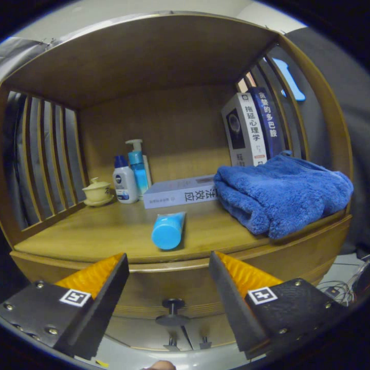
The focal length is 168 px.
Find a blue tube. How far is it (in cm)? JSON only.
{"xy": [168, 229], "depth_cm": 16.6}
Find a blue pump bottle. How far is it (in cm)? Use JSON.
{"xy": [137, 167], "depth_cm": 42.2}
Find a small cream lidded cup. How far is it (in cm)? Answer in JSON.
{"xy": [96, 192], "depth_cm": 41.5}
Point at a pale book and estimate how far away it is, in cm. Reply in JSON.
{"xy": [180, 192], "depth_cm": 33.4}
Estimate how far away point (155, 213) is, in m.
0.307
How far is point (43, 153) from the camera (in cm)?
30.3
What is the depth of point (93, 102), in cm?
44.1
